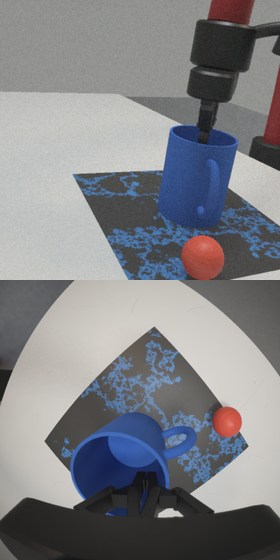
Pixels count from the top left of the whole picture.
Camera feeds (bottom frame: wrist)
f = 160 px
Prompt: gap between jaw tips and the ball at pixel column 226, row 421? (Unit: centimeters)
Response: ~12.1 centimeters

